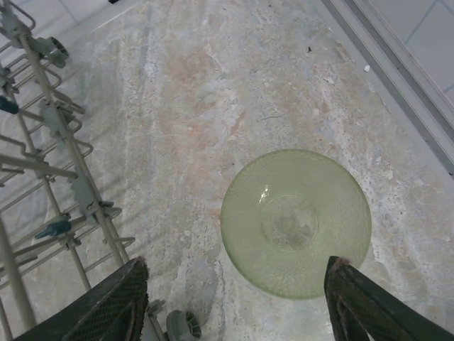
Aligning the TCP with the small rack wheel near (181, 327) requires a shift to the left.
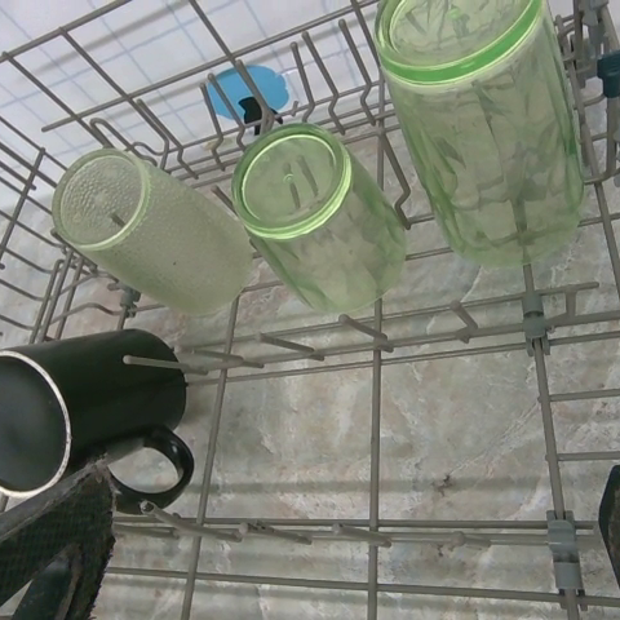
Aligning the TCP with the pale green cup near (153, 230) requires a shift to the left.
